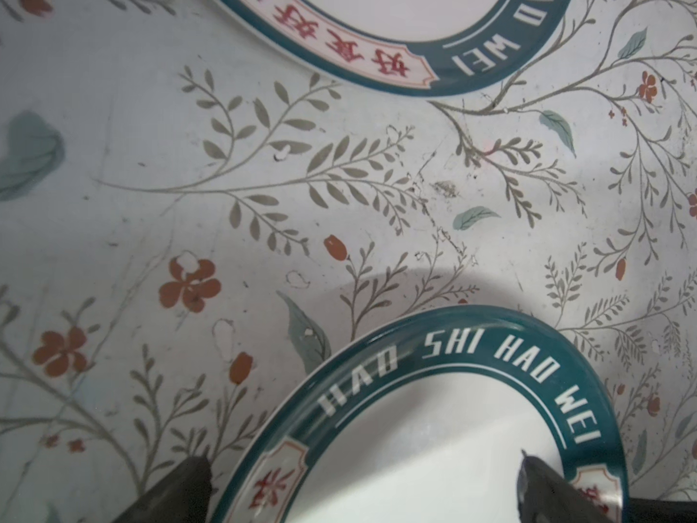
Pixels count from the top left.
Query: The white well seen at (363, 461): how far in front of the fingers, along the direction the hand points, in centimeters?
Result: Around 1.5 cm.
